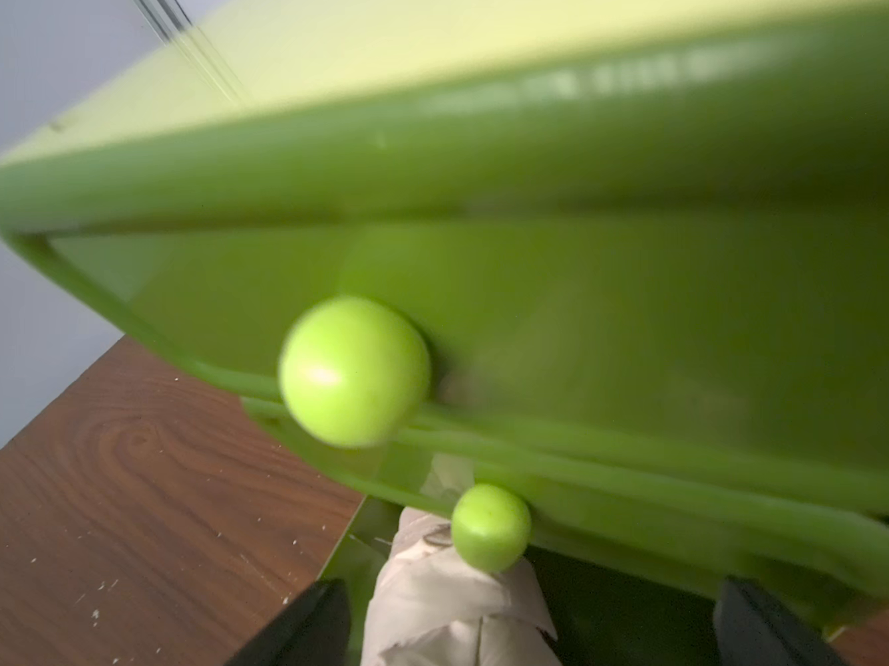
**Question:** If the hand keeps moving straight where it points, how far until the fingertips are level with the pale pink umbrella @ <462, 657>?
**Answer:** Around 0.024 metres forward.

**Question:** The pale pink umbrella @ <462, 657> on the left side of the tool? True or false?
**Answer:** true

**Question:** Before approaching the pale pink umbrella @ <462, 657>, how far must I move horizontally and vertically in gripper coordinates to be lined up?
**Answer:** It's 0.016 metres left and 0.057 metres down in the gripper's frame.

